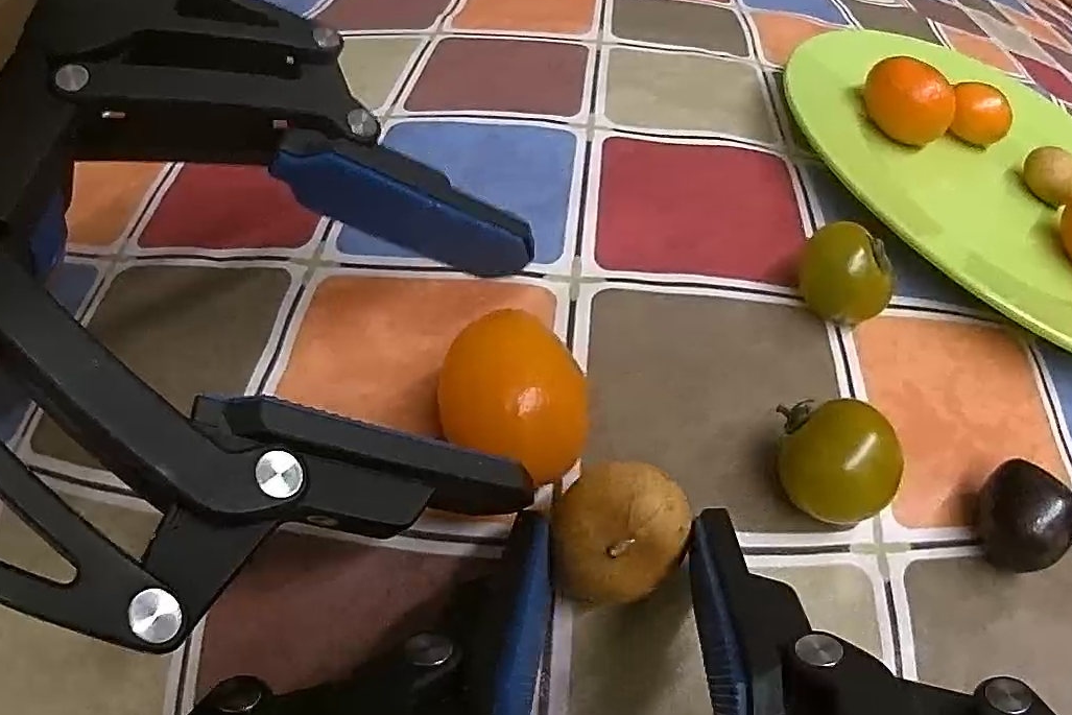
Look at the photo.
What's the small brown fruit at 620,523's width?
24 mm.
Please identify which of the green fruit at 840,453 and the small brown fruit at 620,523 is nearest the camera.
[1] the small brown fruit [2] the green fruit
[1] the small brown fruit
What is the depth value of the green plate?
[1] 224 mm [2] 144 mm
[1] 224 mm
